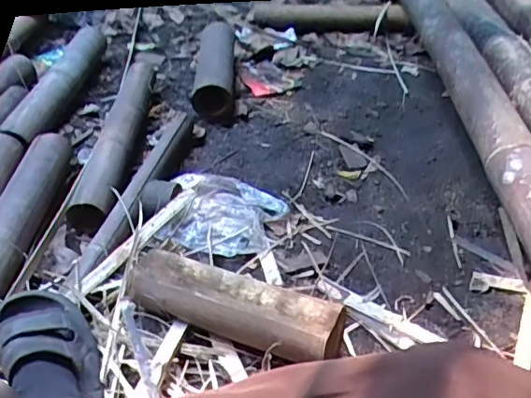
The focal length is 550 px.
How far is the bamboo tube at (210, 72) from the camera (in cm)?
129.8
